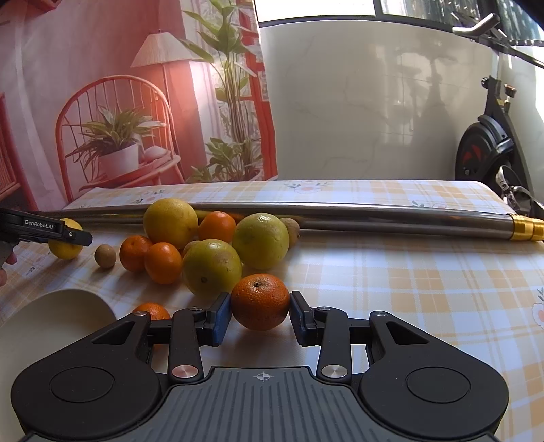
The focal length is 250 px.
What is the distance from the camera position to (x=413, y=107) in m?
0.972

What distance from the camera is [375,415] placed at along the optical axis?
4.0cm

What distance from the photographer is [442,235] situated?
8.17 inches

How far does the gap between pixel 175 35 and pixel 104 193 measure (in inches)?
24.31

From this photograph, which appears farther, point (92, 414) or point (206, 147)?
point (206, 147)

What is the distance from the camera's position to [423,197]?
289 mm

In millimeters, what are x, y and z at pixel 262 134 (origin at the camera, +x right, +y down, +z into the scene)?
(6, -464, 1075)

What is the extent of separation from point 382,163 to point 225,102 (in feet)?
2.761

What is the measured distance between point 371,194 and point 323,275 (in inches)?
6.78

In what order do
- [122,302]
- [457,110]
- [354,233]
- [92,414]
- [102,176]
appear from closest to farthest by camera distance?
[92,414]
[122,302]
[354,233]
[102,176]
[457,110]

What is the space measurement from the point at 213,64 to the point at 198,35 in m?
0.138

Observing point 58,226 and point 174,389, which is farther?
point 58,226

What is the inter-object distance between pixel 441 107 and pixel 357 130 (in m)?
0.492

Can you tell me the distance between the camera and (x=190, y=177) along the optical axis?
91.5 centimetres

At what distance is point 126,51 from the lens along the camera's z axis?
1.819ft

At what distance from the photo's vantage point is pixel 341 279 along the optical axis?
0.630 feet

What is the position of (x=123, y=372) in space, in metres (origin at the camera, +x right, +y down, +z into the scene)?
(-0.035, 0.035, 0.052)

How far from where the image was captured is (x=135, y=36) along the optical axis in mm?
547

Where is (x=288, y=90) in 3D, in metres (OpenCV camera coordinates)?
(0.134, -0.728, 1.101)

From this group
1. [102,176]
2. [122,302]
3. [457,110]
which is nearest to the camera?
[122,302]

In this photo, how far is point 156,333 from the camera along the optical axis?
3.37 inches

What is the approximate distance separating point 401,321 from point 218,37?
1.074 metres

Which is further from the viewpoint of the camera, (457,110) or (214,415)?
(457,110)
